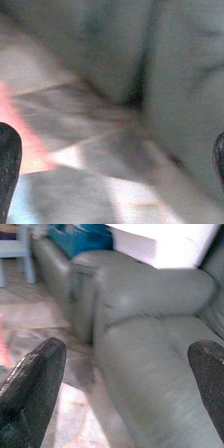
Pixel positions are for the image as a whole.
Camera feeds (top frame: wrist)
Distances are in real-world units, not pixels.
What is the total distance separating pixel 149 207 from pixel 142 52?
444 millimetres

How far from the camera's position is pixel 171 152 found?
37.36 inches

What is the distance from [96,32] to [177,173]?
19.96 inches

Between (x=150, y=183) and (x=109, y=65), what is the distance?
391 mm

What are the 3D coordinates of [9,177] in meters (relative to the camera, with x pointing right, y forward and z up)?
(-0.029, 0.089, -0.019)

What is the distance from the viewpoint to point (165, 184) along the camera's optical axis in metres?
0.953

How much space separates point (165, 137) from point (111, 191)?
0.741 feet

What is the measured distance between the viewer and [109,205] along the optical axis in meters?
0.897

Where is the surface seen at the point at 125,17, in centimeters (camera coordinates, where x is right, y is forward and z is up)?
(3.8, 86.4, 25.8)

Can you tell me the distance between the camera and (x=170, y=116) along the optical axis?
0.844 meters

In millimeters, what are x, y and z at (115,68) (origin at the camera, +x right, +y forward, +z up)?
(13, 988, 138)

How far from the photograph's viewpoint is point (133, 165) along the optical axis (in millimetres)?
990

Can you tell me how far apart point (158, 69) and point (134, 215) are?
1.351 ft

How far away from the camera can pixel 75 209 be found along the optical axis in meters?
0.881

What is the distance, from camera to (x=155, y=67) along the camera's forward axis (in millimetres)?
839

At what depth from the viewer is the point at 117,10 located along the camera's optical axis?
0.873 meters

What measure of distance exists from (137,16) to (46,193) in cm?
56.2

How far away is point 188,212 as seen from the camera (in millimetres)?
896
